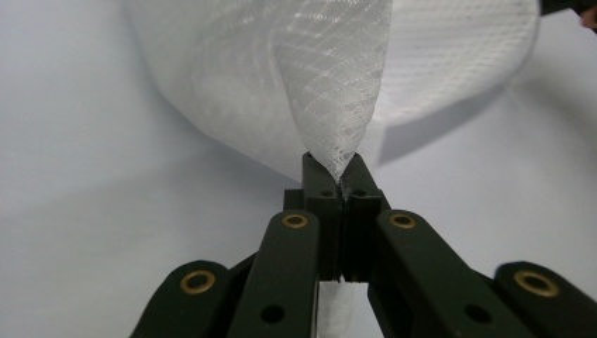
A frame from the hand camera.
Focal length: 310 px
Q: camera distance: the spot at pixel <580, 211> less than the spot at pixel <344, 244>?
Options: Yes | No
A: No
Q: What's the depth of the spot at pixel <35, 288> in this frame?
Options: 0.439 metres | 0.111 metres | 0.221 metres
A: 0.111 metres
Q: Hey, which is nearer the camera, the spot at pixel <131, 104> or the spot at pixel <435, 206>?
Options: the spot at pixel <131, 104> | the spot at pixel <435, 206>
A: the spot at pixel <131, 104>
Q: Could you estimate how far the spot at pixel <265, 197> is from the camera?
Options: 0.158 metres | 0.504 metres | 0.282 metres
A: 0.158 metres
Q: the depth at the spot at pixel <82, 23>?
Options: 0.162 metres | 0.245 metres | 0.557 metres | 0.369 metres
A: 0.162 metres
